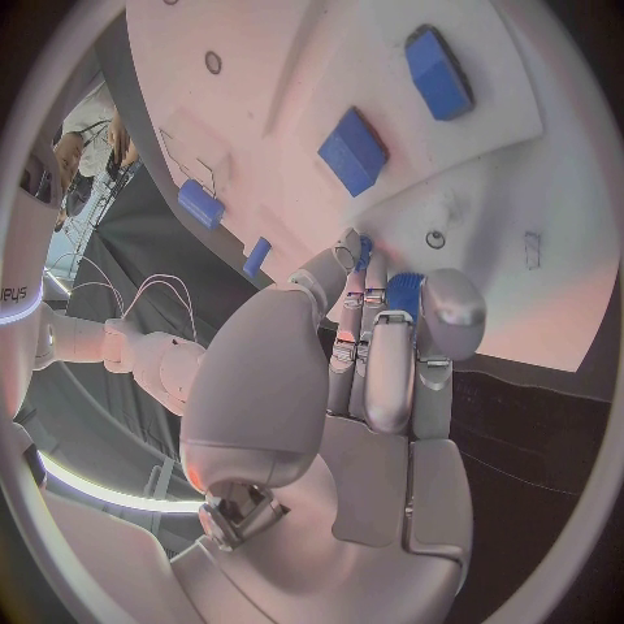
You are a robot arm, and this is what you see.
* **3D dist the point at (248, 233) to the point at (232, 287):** 946 mm
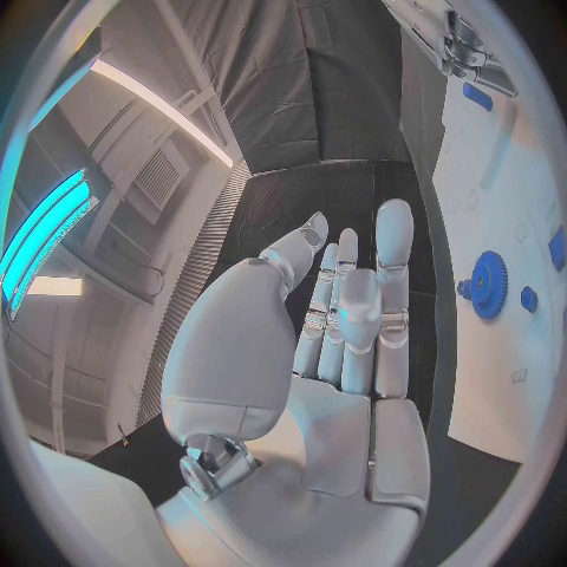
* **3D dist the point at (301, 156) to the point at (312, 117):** 264 mm
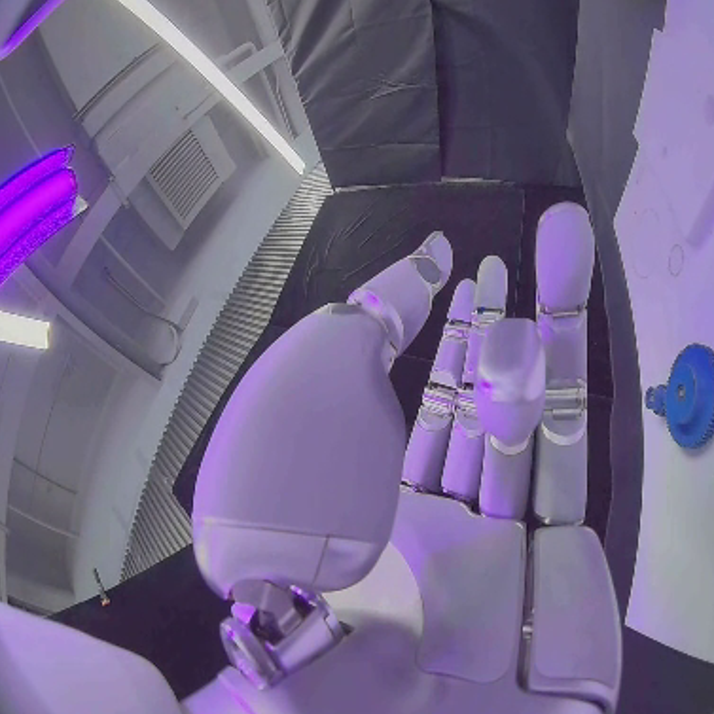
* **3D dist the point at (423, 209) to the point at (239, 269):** 1157 mm
